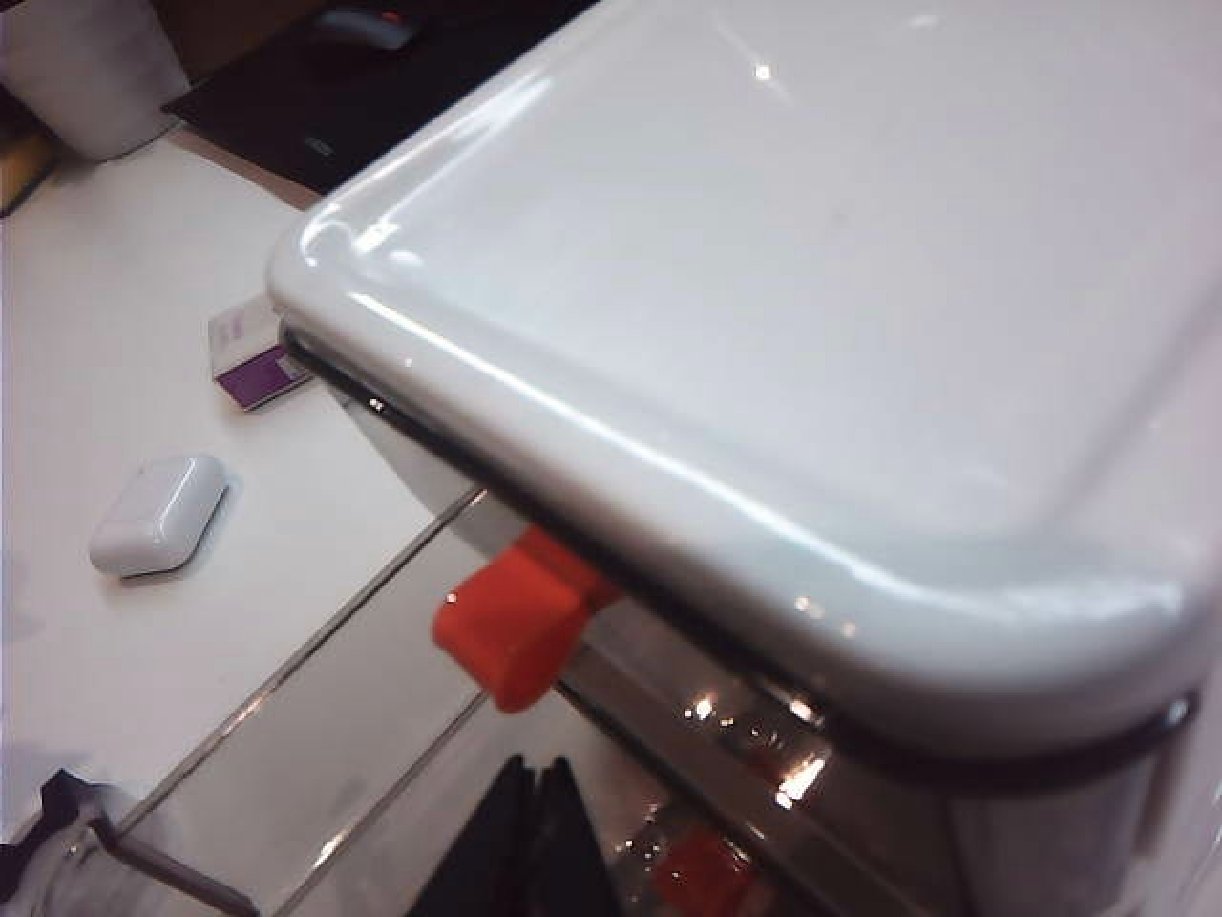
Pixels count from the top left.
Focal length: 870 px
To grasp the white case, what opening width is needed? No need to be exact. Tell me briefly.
Best guess: 2 in.
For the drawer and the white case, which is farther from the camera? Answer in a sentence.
The white case is farther.
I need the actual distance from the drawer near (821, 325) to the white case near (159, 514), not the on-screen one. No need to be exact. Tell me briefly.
13 in
